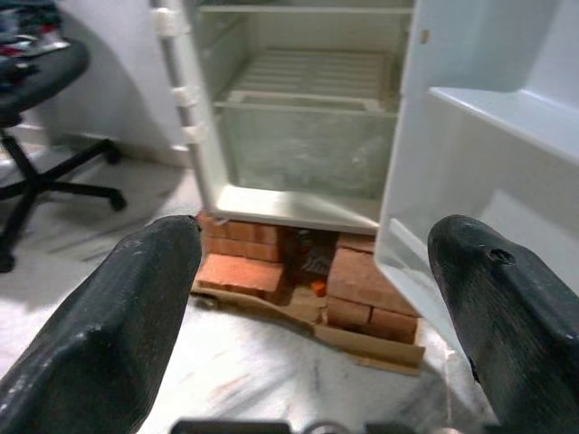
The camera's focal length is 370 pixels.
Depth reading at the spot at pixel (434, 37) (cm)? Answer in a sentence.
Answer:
The spot at pixel (434, 37) appears at a camera distance of 38.6 centimetres.
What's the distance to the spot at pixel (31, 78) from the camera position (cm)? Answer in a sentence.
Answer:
The camera sees the spot at pixel (31, 78) at a depth of 90.3 centimetres.
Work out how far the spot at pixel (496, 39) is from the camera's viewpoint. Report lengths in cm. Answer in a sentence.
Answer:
Along the camera's viewing axis, the spot at pixel (496, 39) is 38.3 centimetres out.
